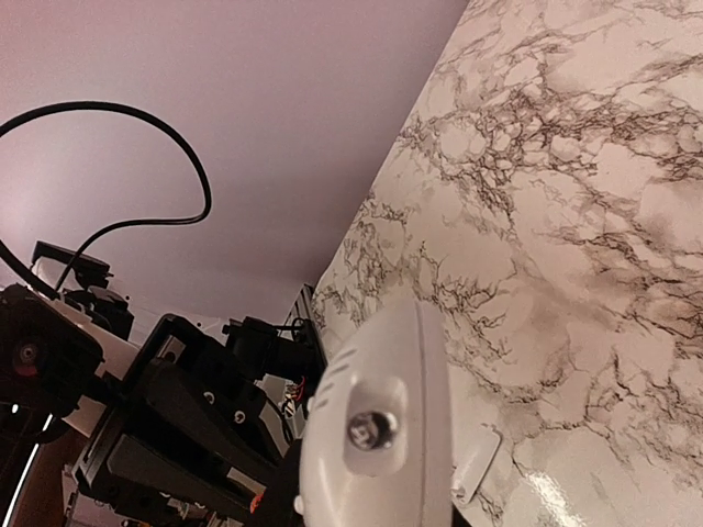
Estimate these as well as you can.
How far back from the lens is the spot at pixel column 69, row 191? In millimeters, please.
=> roughly 590 millimeters
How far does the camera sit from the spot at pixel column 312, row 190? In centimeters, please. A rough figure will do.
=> roughly 70 centimeters
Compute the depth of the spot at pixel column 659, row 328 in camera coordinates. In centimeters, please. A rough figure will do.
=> roughly 16 centimeters
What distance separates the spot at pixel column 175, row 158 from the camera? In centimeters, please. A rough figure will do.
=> roughly 62 centimeters
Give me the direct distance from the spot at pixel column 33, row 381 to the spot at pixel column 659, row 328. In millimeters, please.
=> roughly 296 millimeters
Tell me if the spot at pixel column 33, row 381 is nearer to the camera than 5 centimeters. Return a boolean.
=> false
